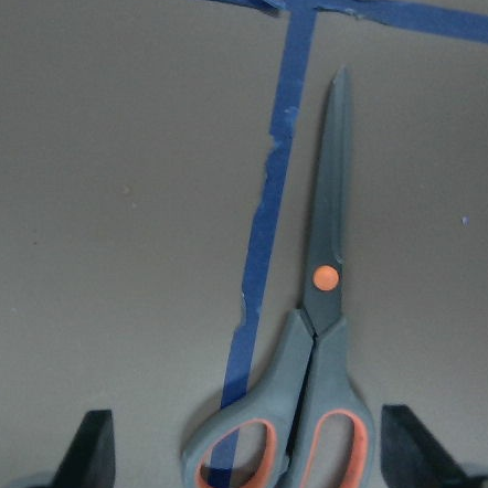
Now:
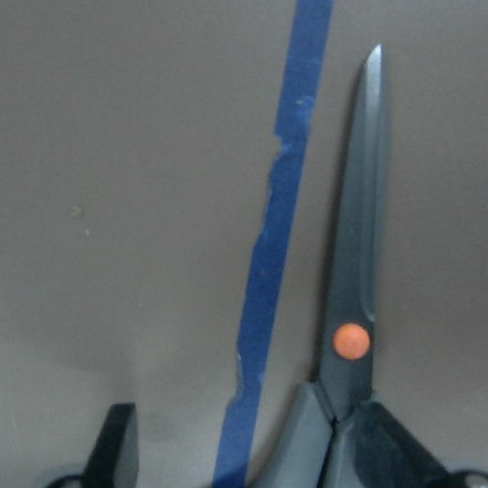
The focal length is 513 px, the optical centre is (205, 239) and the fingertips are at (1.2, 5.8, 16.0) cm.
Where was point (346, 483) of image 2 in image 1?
[323, 379]
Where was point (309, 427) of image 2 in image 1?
[296, 341]
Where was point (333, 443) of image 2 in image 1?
[314, 351]
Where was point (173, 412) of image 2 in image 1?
[195, 336]
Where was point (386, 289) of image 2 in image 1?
[351, 242]
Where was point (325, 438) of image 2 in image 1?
[308, 348]
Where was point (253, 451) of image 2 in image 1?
[253, 362]
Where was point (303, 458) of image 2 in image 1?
[291, 365]
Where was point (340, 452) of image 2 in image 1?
[319, 357]
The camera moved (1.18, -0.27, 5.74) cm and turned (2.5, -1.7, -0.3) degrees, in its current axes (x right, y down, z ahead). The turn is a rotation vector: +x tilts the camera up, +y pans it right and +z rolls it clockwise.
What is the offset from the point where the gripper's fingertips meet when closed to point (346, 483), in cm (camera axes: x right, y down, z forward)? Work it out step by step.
Same point in image 1: (323, 379)
Lens distortion: small
Corrected for the turn = (323, 379) rotated by (-2.5, 1.7, 0.3) degrees = (340, 405)
Disparity in y = 405 − 483 = -78 px
Pixels from centre = 405 − 239 = 166 px
Depth = (focal length × move down − pixels from centre × move ahead) ÷ disparity = (513 × (-0.27) − 166 × 5.74) ÷ (-78) = (-138.51 − 952.84) ÷ (-78) = -1091.35 ÷ (-78) = 14.0 cm
Right of the camera = (x − centre x) × depth ÷ focal length = (346 − 205) × 14.0 ÷ 513 = 3.8 cm
Down from the camera = (y − centre y) × depth ÷ focal length = (483 − 239) × 14.0 ÷ 513 = 6.7 cm
Offset = (right, down, depth) − fingertips = (3.8, 6.7, 14.0) − (1.2, 5.8, 16.0) = (2.6, 0.9, -2.0) cm
Between the fingers? maybe
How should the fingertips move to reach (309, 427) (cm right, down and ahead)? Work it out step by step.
Same point in image 1: (296, 341)
Lens distortion: small
Corrected for the turn = (296, 341) rotated by (-2.5, 1.7, 0.3) degrees = (312, 366)
Disparity in y = 366 − 427 = -61 px
Pixels from centre = 366 − 239 = 127 px
Depth = (focal length × move down − pixels from centre × move ahead) ÷ disparity = (513 × (-0.27) − 127 × 5.74) ÷ (-61) = (-138.51 − 728.98) ÷ (-61) = -867.49 ÷ (-61) = 14.2 cm
Right of the camera = (x − centre x) × depth ÷ focal length = (309 − 205) × 14.2 ÷ 513 = 2.9 cm
Down from the camera = (y − centre y) × depth ÷ focal length = (427 − 239) × 14.2 ÷ 513 = 5.2 cm
Offset = (right, down, depth) − fingertips = (2.9, 5.2, 14.2) − (1.2, 5.8, 16.0) = (1.7, -0.6, -1.8) cm
Between the fingers? yes
